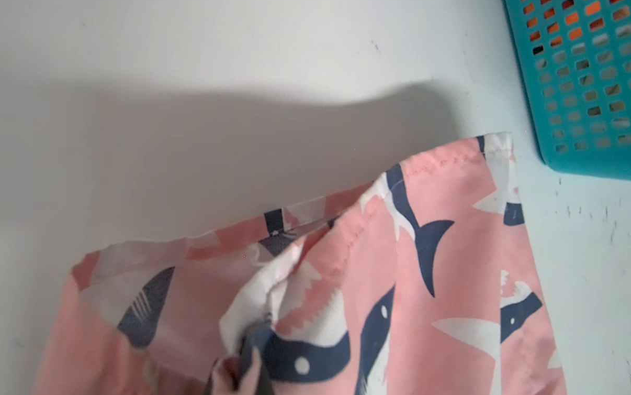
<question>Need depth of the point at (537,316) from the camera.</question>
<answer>The camera is 9.0 inches from the point at (537,316).</answer>
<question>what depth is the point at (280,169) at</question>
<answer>7.7 inches from the camera.</answer>
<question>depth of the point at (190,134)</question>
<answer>Somewhere near 6.6 inches.</answer>
